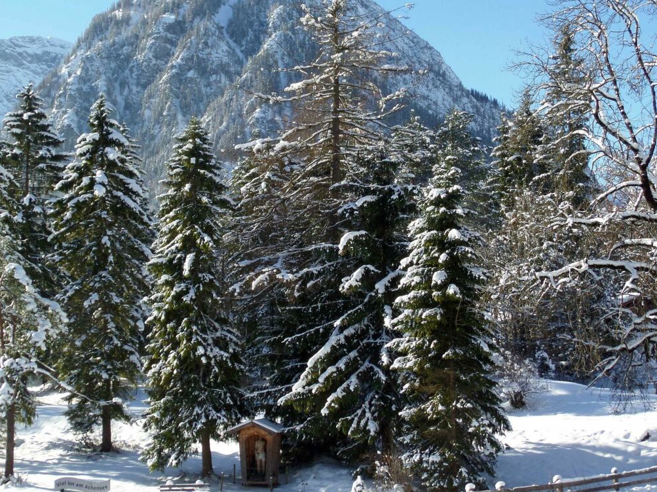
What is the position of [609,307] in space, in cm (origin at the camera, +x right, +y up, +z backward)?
(731, -161, -1605)

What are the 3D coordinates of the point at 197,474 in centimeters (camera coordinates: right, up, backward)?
(-529, -923, -2434)

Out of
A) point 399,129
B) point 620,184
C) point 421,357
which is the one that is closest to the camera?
point 620,184

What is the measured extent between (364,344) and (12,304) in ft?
43.6

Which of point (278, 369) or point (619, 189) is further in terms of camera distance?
point (278, 369)

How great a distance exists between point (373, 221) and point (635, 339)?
10.6 meters

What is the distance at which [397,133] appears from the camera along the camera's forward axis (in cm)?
2909

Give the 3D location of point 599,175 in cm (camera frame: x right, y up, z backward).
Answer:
(604, 158, -1370)

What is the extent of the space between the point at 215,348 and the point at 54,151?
1636cm

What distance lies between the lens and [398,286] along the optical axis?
65.6ft

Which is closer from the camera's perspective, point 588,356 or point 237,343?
point 588,356

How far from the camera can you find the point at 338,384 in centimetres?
2175

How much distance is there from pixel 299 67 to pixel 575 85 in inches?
479

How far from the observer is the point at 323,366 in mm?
21488

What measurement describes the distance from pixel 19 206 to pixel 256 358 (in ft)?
46.5

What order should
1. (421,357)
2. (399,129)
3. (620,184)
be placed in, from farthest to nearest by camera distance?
1. (399,129)
2. (421,357)
3. (620,184)

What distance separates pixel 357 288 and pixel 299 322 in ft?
13.0

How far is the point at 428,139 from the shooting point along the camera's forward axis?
42.8 meters

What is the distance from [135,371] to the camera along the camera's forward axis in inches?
1032

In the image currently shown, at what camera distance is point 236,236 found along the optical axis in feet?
79.9

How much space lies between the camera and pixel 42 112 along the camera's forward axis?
30775 mm

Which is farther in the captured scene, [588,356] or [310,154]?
[310,154]

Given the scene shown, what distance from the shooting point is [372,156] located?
908 inches
